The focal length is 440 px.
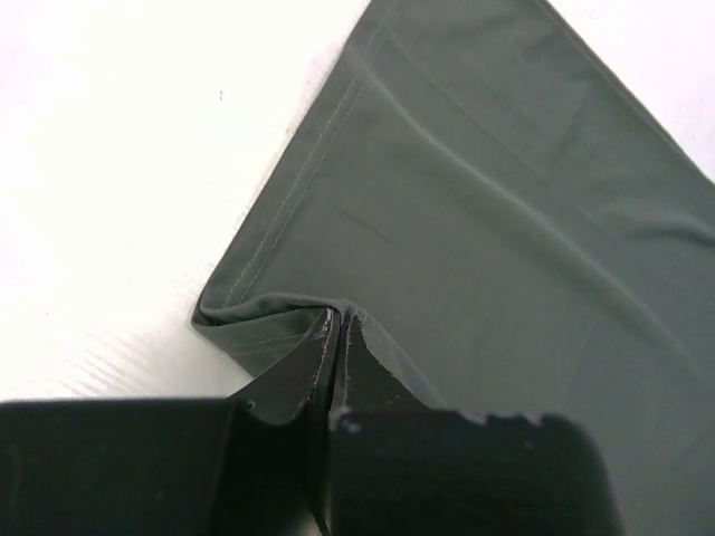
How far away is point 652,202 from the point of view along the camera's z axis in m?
0.356

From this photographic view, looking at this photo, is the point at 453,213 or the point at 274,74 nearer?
the point at 274,74

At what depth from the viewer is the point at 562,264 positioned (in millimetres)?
313

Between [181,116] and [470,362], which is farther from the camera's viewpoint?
[470,362]

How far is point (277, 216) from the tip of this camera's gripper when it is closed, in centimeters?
10.2

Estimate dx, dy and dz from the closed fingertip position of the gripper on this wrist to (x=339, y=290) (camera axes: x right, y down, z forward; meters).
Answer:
(-0.004, -0.007, 0.096)

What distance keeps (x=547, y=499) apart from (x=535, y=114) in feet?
1.069

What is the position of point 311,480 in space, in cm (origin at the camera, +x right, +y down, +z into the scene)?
(-0.6, 2.6, 5.5)

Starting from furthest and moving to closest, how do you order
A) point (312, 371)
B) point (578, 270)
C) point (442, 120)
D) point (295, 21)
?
point (578, 270) > point (442, 120) > point (295, 21) > point (312, 371)

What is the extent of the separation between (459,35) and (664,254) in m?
0.247

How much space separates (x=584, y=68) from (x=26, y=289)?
0.381 meters

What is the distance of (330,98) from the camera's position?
245mm

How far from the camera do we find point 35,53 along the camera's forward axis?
192 millimetres

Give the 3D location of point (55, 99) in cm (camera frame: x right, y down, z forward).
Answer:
(-13.4, -7.8, 19.4)

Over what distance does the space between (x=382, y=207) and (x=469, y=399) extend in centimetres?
13.4

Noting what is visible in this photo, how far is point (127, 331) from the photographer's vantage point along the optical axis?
0.669 ft

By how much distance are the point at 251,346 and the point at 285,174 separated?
92 mm

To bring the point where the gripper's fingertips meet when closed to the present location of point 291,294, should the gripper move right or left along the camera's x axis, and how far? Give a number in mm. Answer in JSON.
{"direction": "left", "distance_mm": 29}

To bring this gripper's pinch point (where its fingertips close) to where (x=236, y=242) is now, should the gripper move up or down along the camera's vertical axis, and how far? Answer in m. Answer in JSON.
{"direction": "up", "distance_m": 0.032}

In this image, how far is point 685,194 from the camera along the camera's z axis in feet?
1.224

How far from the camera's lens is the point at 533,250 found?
30.2 cm

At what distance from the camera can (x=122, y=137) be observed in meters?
0.205

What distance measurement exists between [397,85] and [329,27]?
0.166ft

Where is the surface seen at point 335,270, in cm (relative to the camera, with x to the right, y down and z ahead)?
(-1.1, -0.1, 24.5)

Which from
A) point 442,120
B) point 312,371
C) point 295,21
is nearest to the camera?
point 312,371

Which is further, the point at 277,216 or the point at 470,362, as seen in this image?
the point at 470,362

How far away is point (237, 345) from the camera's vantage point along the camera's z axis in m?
0.222
